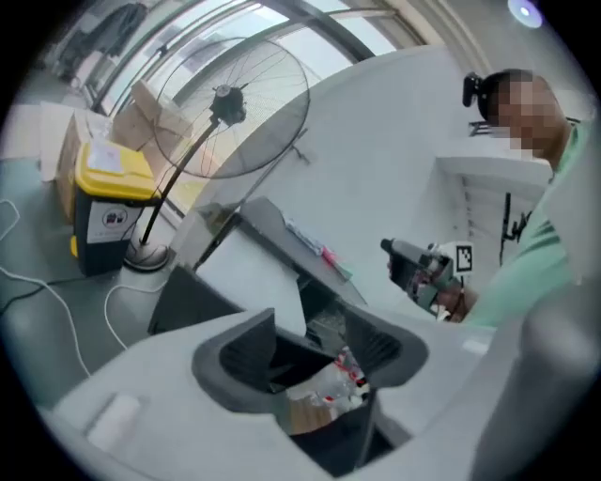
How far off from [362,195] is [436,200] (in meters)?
1.05

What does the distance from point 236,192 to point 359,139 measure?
3.201 ft

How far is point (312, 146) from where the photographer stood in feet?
2.87

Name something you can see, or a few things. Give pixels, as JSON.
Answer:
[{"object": "drawer", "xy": [249, 273]}]

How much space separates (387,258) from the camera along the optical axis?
4.442 feet

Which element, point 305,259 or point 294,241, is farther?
point 294,241

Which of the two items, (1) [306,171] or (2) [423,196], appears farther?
(2) [423,196]

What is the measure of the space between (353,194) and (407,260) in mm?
930

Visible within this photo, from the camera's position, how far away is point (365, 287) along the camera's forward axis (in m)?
1.42

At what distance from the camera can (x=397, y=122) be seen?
89.4 centimetres

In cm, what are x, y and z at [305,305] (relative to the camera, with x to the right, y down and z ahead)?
(-0.1, 16.2, 32.1)

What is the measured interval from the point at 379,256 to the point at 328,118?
4.227 ft

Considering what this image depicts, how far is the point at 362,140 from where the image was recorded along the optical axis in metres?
0.91

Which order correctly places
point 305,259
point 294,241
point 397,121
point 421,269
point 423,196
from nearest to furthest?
1. point 421,269
2. point 305,259
3. point 294,241
4. point 397,121
5. point 423,196

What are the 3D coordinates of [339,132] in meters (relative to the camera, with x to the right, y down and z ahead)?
(0.242, -0.763, 0.871)

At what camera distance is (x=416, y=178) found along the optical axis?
3.653 ft

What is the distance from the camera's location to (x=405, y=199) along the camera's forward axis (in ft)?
3.82

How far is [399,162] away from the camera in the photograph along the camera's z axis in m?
1.03
